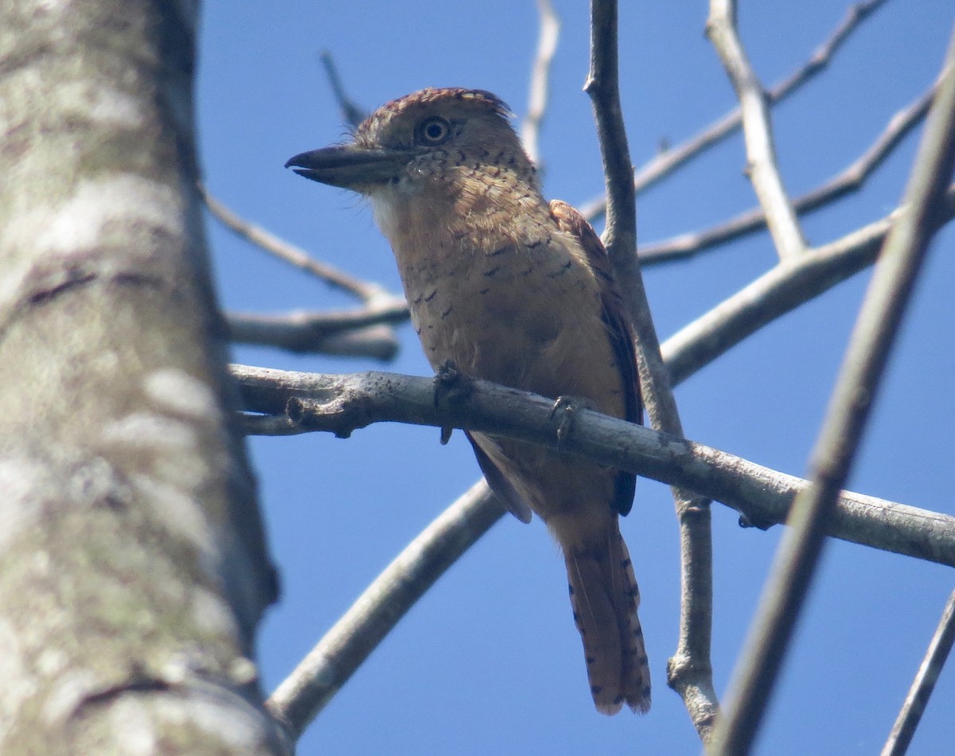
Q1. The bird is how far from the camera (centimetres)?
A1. 44.4 centimeters

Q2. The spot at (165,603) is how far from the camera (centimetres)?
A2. 23.7 centimeters

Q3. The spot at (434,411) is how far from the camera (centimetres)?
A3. 36.7 centimeters

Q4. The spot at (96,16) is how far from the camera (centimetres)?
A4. 26.2 centimeters

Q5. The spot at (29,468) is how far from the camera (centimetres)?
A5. 24.2 centimeters

